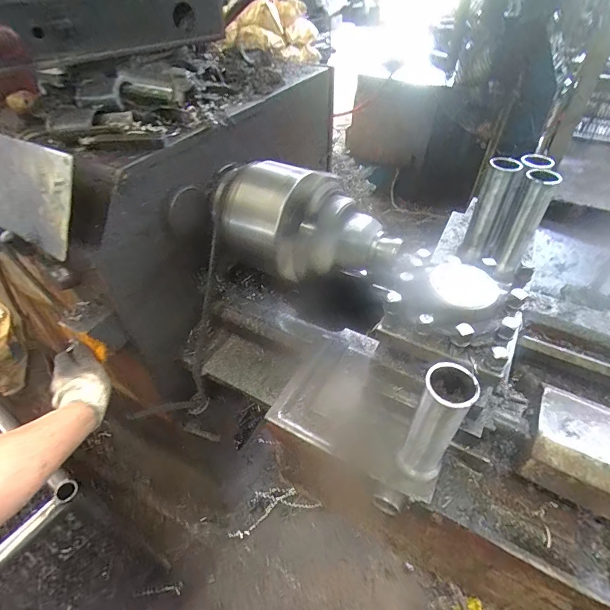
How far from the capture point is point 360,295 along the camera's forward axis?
1.057 metres

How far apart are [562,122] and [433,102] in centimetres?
70.8

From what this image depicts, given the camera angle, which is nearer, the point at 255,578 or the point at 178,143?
the point at 178,143

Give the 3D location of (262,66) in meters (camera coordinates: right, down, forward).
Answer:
(-0.095, -0.530, 0.825)

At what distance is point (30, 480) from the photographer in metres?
0.426

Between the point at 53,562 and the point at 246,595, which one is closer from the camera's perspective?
the point at 53,562

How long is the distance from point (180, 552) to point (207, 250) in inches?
40.74

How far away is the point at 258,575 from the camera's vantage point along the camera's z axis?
45.10 inches

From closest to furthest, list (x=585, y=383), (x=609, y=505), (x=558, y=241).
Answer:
(x=609, y=505) < (x=585, y=383) < (x=558, y=241)

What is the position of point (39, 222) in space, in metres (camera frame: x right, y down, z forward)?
(-0.375, -0.116, 0.523)

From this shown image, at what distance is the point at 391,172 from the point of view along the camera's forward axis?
2.572 m

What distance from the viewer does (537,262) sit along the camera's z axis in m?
2.142

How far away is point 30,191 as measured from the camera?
527 mm

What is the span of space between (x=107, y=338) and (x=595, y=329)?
87.6 cm

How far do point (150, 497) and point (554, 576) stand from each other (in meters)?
1.206

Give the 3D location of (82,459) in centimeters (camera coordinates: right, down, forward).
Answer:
(-82.0, 56.9, 136.4)

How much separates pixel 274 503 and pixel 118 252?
1.054m

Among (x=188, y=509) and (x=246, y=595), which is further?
(x=188, y=509)

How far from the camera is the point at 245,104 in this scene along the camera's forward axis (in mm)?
735

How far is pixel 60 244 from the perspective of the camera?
51.3 cm

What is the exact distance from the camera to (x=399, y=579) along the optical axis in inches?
43.85

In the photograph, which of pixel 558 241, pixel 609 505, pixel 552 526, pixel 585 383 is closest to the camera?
pixel 609 505

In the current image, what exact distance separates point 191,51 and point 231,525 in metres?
1.346
